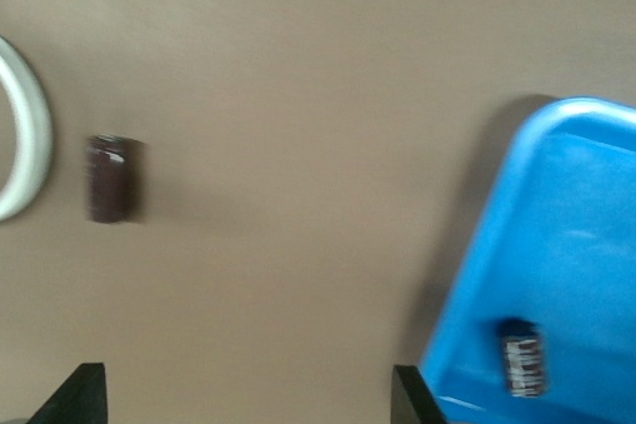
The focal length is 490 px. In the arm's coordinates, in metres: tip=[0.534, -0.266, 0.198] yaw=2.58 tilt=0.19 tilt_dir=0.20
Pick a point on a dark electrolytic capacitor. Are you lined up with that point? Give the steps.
Dark electrolytic capacitor: at (520, 339)
Spot straight below the gripper: (302, 231)
Gap right in the picture ≈ 0.151 m
Gap up in the picture ≈ -0.066 m
Picture right, in the arm's axes = (cos(yaw), sin(yaw)) = (cos(2.58), sin(2.58)) = (-0.846, 0.533)
Picture up, in the arm's axes = (-sin(yaw), cos(yaw)) = (-0.533, -0.846)
Move = gap right × picture right + gap up × picture up = 0.151 × (-0.846, 0.533) + (-0.066) × (-0.533, -0.846) = (-0.093, 0.136) m
New position = tip + move = (0.534, -0.266) + (-0.093, 0.136) = (0.441, -0.130) m
Distance to move = √((-0.093)² + 0.136²) = 0.165 m
Lined up (within 0.02 m)? 0.165 ≥ 0.02, so no
